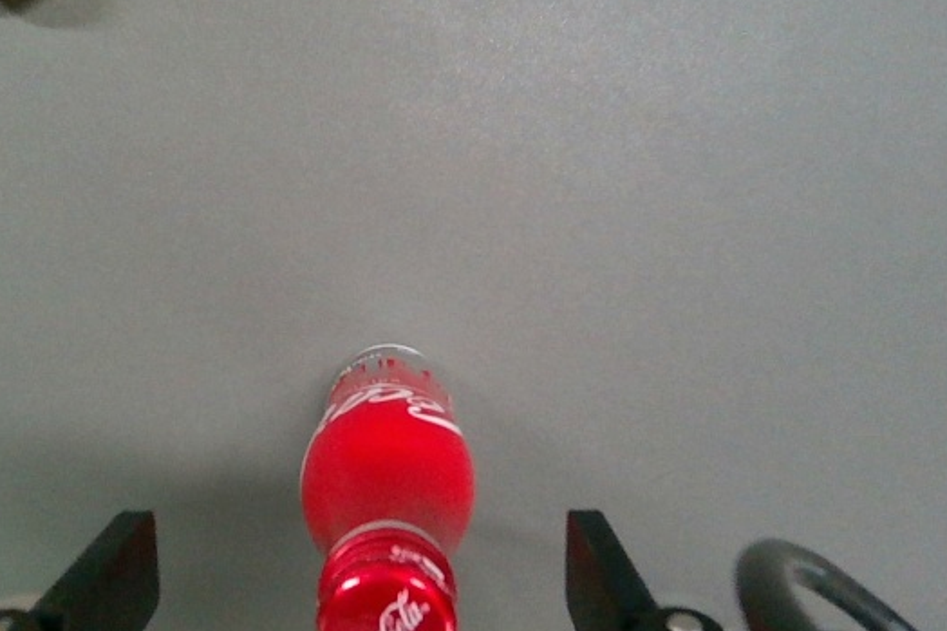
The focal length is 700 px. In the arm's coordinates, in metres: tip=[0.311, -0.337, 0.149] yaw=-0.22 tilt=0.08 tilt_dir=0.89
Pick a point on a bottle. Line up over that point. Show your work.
Bottle: pixel (385, 565)
Spot straight below the gripper: (353, 523)
Gap right in the picture ≈ 0.007 m
Gap up in the picture ≈ 0.003 m
Picture right, in the arm's axes = (cos(yaw), sin(yaw)) = (cos(-0.22), sin(-0.22)) = (0.976, -0.218)
Picture up, in the arm's axes = (-sin(yaw), cos(yaw)) = (0.218, 0.976)
Move = gap right × picture right + gap up × picture up = 0.007 × (0.976, -0.218) + 0.003 × (0.218, 0.976) = (0.007, 0.001) m
Target = tip + move = (0.311, -0.337) + (0.007, 0.001) = (0.318, -0.336) m
Length of the move = √(0.007² + 0.001²) = 0.007 m
Lined up to begin with (within 0.02 m)? 0.007 < 0.02, so yes
